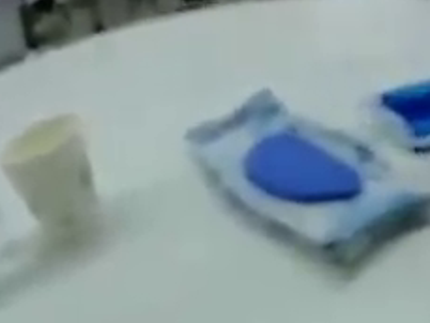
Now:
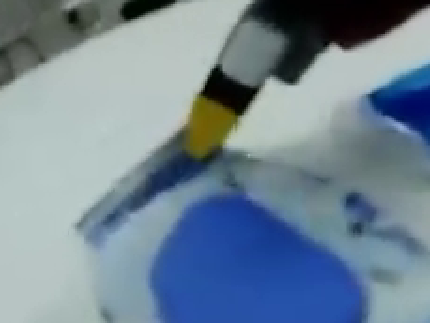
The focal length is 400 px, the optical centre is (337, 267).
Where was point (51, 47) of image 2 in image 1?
[110, 13]
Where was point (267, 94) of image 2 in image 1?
[316, 86]
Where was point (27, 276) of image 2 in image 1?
[140, 160]
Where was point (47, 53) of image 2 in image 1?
[106, 18]
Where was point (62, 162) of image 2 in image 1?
[162, 101]
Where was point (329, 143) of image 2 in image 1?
[352, 121]
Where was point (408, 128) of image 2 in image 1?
[401, 118]
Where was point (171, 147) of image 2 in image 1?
[258, 102]
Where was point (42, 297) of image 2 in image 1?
[154, 171]
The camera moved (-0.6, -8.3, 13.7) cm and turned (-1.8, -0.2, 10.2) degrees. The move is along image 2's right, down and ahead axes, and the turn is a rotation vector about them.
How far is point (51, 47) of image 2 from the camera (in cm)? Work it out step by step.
In image 1: (110, 13)
Lens distortion: too large to triangulate
Depth ~ 163.4 cm
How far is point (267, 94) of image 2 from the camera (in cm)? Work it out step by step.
In image 1: (316, 86)
Lens distortion: too large to triangulate
Depth ~ 31.2 cm
